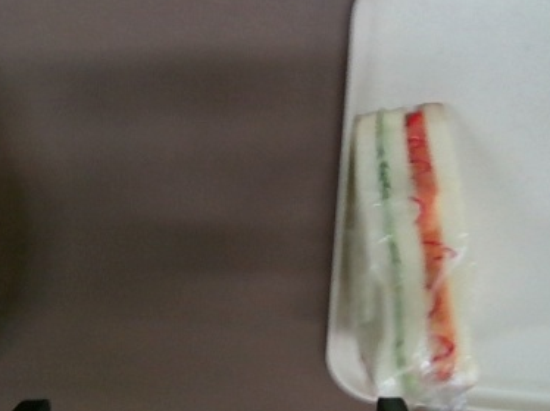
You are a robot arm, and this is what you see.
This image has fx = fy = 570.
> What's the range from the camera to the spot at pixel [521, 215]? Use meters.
0.323 meters or so.
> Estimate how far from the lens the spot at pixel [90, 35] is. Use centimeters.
Roughly 32.4 centimeters.
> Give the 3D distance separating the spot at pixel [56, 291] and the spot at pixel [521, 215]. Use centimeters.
Straight line: 29.5 centimeters.
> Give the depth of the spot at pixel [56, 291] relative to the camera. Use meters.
The depth is 0.382 meters.
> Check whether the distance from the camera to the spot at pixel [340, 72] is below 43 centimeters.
yes
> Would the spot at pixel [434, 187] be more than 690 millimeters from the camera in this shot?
no
